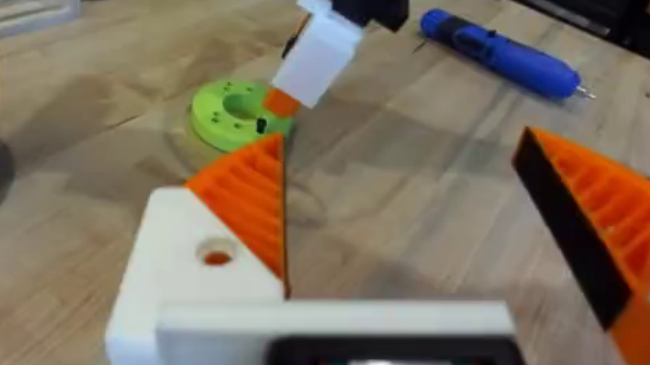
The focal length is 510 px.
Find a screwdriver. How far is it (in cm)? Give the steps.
Position in the image: (520, 63)
Edge pixels: (425, 15), (592, 98)
Apparent size = √((592 - 425)² + (98 - 15)²) = 186 px
Real size ≈ 23.7 cm
Depth = focal length · real size / apparent size = 510 · 23.7 / 186 = 65.0 cm
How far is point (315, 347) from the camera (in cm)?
8.5
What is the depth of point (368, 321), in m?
0.087
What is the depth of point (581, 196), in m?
0.132
